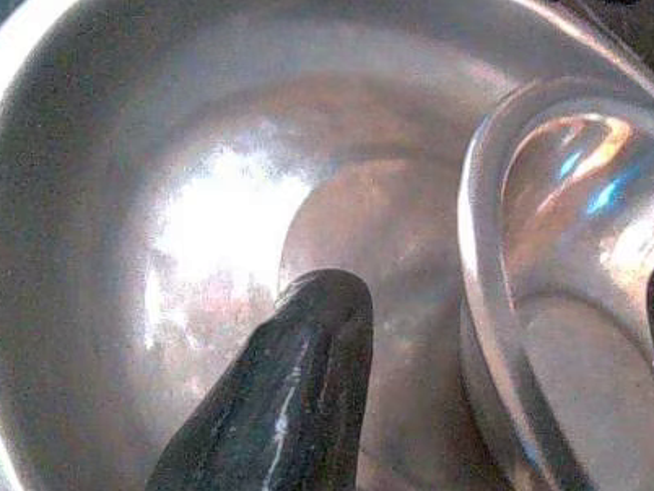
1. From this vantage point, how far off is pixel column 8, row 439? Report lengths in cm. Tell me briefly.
That's 8.1 centimeters.
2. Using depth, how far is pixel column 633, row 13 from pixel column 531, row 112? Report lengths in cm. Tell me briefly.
Close to 20.7 centimeters.
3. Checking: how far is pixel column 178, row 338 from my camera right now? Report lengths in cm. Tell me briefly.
Looks like 12.1 centimeters.
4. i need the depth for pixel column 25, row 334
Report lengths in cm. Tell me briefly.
Somewhere near 9.7 centimeters.
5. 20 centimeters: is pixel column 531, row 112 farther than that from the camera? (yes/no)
No.
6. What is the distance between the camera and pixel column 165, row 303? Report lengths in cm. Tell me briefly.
Somewhere near 12.4 centimeters.
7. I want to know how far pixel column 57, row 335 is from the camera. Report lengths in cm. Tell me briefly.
It's roughly 10.3 centimeters from the lens.
